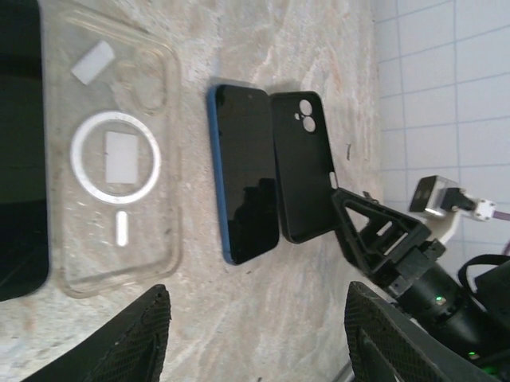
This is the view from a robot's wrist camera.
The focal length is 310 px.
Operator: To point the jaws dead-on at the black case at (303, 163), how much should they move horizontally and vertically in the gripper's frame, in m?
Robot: Go 0.051 meters right and 0.055 meters down.
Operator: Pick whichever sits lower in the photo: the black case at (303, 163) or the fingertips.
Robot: The fingertips are lower in the photo.
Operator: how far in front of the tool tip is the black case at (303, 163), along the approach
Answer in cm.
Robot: Close to 24.5 centimeters.
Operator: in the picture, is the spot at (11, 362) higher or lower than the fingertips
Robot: The spot at (11, 362) is lower in the picture.
